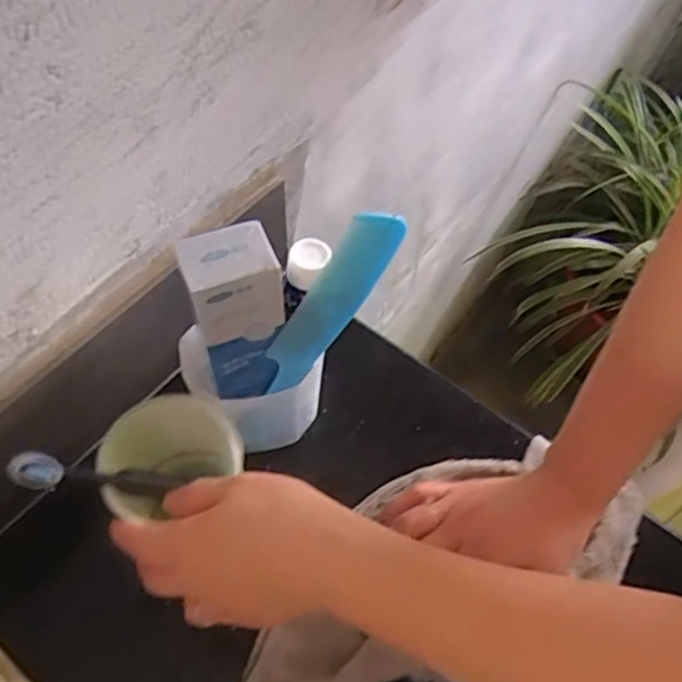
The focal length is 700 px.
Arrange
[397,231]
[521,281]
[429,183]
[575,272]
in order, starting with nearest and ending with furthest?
[397,231]
[429,183]
[575,272]
[521,281]

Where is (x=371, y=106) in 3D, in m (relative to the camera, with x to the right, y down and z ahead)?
(0.026, -0.204, 0.607)

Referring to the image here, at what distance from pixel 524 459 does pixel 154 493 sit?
26.8 cm

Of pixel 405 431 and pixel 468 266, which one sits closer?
pixel 405 431

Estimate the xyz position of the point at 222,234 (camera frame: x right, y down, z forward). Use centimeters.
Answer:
(-6.9, -6.1, 40.3)

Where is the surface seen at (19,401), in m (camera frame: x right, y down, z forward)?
(-0.196, 0.037, 0.425)

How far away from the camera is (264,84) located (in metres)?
0.467

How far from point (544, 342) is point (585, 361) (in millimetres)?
80

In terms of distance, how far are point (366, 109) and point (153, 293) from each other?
10.20 inches

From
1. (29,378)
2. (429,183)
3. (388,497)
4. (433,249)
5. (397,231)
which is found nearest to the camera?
(397,231)

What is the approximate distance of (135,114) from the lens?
1.279 ft

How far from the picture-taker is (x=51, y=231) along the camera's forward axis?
388 mm

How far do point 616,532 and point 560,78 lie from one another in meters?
0.763

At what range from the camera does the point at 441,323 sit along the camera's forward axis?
1.274 meters

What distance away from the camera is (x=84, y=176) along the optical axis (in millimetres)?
384

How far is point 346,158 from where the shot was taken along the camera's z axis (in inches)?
24.62

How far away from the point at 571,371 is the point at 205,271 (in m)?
0.906

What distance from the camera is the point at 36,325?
420 millimetres

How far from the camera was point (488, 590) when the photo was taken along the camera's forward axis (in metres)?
0.309

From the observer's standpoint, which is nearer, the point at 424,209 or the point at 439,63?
the point at 439,63

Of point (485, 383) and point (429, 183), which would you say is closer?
point (429, 183)

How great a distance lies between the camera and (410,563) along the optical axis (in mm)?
318

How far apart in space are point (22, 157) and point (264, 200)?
0.206m
